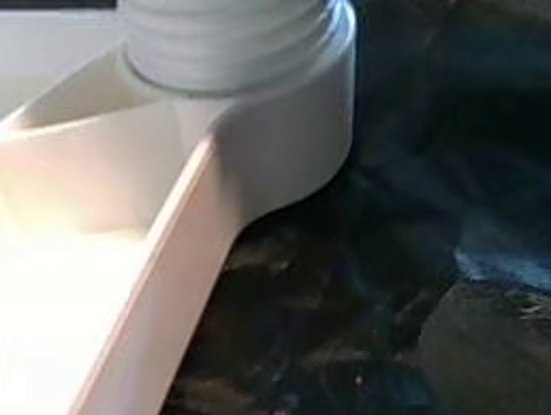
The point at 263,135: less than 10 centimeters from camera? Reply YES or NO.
NO
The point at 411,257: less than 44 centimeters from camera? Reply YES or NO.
YES
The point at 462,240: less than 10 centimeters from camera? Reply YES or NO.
NO
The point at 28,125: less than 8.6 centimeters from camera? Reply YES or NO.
NO
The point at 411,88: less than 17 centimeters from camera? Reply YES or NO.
NO
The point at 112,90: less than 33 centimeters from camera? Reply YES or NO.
YES
